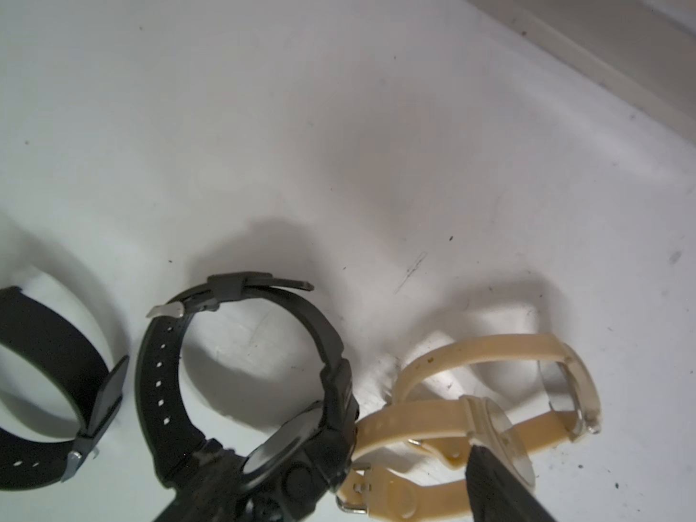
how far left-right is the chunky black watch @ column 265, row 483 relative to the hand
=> 25 mm left
